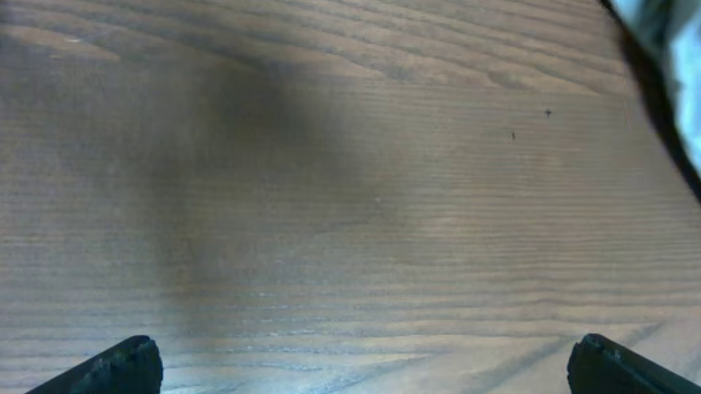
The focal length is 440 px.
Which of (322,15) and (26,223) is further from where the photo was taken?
(322,15)

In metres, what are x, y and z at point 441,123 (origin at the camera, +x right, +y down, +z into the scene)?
(0.063, -0.051, 0.299)

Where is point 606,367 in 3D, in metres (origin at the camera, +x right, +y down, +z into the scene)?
(0.048, 0.032, 0.080)

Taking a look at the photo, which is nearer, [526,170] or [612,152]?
[526,170]

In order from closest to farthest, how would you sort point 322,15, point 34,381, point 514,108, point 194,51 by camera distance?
point 34,381 → point 194,51 → point 322,15 → point 514,108

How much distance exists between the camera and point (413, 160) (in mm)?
288

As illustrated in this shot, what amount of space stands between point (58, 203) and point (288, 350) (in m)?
0.144

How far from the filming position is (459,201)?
290mm

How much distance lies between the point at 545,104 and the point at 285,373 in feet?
0.862

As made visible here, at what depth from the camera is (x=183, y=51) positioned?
264 millimetres

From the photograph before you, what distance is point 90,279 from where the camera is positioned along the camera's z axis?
0.747 ft

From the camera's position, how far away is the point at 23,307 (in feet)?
0.715

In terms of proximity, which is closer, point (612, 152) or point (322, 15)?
point (322, 15)

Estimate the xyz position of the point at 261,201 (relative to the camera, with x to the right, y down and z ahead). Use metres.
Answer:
(-0.052, 0.002, 0.258)

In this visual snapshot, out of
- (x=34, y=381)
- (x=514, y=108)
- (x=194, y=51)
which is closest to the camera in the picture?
(x=34, y=381)

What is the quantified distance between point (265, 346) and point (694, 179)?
14.36 inches

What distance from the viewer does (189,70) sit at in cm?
26.2

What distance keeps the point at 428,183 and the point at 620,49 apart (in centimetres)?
22.2

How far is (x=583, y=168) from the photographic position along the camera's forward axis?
0.322m

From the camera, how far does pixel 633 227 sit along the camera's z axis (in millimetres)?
324

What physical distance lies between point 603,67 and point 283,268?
11.85 inches

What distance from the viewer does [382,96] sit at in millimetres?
292

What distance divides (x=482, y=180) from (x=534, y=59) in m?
0.112
